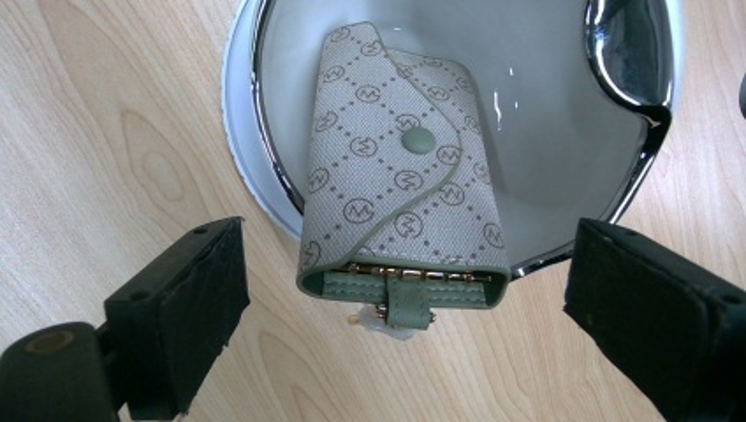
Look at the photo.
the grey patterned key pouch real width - 2.2 in
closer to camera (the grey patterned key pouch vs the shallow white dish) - The grey patterned key pouch
